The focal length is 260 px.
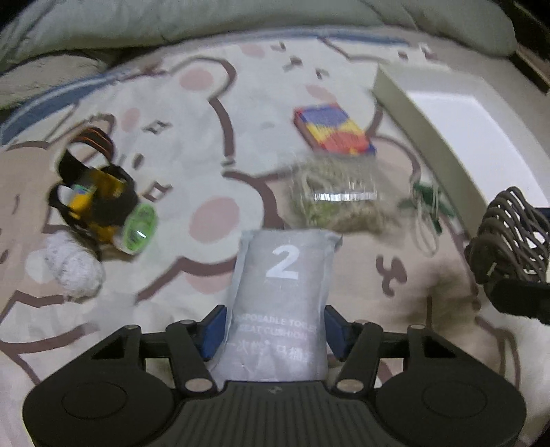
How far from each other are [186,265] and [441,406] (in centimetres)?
19.6

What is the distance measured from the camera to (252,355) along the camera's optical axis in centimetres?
12.6

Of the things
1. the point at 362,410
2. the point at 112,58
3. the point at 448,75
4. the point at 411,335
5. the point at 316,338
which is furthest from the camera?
the point at 112,58

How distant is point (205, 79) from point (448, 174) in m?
0.327

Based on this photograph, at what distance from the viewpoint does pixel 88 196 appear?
0.538 feet

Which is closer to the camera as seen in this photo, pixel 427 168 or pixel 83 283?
pixel 83 283

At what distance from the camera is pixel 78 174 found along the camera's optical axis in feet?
0.557

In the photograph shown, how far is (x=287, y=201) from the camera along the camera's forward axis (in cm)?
22.7

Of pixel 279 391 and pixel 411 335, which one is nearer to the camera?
pixel 279 391

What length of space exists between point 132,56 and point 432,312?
2.306ft

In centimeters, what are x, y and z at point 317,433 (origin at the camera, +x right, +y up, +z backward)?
(0.9, -3.9, -4.4)

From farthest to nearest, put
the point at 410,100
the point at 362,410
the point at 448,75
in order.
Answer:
the point at 448,75 → the point at 410,100 → the point at 362,410

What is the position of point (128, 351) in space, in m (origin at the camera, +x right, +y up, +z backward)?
(-0.050, -0.035, -0.073)

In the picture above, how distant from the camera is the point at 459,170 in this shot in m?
0.202

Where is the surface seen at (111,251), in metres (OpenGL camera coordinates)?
(-0.156, -0.001, -0.210)

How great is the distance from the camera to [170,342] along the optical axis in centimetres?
8.4

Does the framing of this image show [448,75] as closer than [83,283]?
No

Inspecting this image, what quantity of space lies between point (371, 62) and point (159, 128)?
1.159 feet

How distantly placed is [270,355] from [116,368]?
0.270ft

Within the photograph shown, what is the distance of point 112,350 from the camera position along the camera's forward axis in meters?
0.077

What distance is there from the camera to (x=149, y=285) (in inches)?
7.71

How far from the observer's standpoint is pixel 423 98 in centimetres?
30.1

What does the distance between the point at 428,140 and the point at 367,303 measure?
0.199 m
